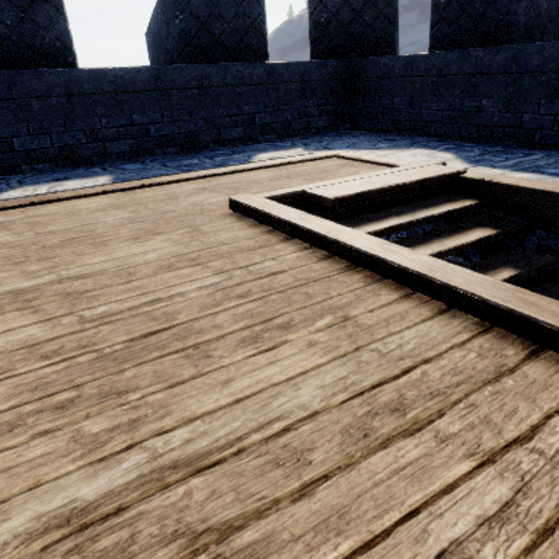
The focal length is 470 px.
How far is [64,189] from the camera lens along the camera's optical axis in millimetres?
4382

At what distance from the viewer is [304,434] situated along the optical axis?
3.88 ft

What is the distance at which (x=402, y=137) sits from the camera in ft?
20.9

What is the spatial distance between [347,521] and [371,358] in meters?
0.61

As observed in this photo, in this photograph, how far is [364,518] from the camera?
3.07 feet

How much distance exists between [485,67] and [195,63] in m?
3.62

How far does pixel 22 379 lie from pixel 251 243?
138 centimetres

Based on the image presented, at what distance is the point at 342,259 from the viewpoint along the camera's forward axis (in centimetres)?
230

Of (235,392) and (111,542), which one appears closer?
(111,542)

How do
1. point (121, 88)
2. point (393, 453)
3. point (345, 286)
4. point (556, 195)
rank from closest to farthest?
point (393, 453) < point (345, 286) < point (556, 195) < point (121, 88)

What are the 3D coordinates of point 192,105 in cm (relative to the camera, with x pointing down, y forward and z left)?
(-223, 618, 110)

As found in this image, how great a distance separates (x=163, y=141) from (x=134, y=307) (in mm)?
4658

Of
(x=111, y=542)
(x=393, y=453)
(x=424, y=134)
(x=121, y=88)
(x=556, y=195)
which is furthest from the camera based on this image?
(x=424, y=134)

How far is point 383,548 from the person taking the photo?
87cm

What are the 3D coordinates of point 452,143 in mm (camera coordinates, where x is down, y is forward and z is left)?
(-1659, 5626, -2121)

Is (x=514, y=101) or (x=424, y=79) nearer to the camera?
(x=514, y=101)

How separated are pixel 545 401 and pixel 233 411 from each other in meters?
0.86

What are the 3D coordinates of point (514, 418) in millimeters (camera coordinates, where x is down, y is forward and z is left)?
(364, 1165, -616)

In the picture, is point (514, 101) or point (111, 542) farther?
point (514, 101)

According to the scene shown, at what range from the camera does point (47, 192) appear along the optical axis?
4319 mm

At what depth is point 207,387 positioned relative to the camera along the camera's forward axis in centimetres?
141

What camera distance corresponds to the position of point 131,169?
5.21 metres

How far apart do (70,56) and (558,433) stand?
619 centimetres
